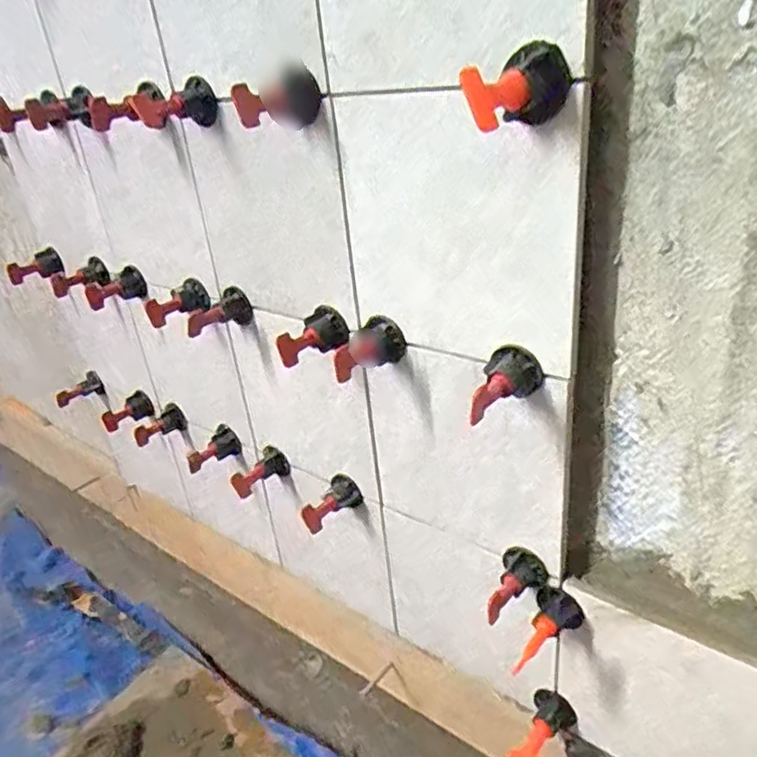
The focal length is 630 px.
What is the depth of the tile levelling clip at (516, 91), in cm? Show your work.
Edge pixels: (469, 110), (570, 70)
Actual size ≈ 4.5 cm
Apparent size = √((570 - 469)² + (110 - 70)²) = 109 px
Distance = focal length · actual size / apparent size = 630 · 4.5 / 109 = 26.0 cm
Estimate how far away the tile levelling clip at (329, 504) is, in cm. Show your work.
Edge pixels: (302, 519), (357, 484)
Actual size ≈ 5.2 cm
Apparent size = √((357 - 302)² + (519 - 484)²) = 65 px
Distance = focal length · actual size / apparent size = 630 · 5.2 / 65 = 50.4 cm
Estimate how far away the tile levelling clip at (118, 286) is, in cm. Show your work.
Edge pixels: (89, 305), (144, 278)
Actual size ≈ 5.6 cm
Apparent size = √((144 - 89)² + (305 - 278)²) = 61 px
Distance = focal length · actual size / apparent size = 630 · 5.6 / 61 = 57.8 cm
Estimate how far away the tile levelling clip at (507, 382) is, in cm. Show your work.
Edge pixels: (469, 415), (544, 373)
Actual size ≈ 4.7 cm
Apparent size = √((544 - 469)² + (415 - 373)²) = 86 px
Distance = focal length · actual size / apparent size = 630 · 4.7 / 86 = 34.4 cm
